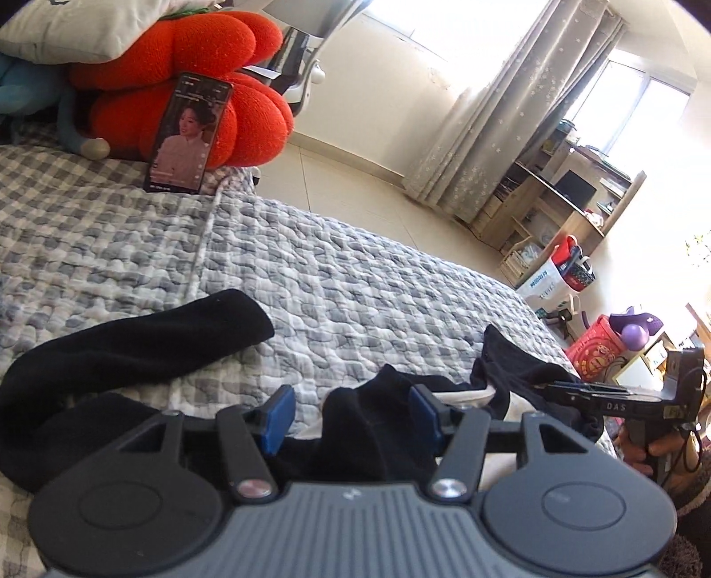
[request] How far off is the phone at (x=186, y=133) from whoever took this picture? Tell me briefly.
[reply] It's roughly 33.1 centimeters from the lens.
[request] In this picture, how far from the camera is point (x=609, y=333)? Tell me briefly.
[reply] Around 141.8 centimeters.
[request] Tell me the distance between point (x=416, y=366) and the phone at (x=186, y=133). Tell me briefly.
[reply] I'd say 38.5 centimeters.
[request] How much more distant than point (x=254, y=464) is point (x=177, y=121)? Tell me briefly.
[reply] Estimated 25.0 centimeters.
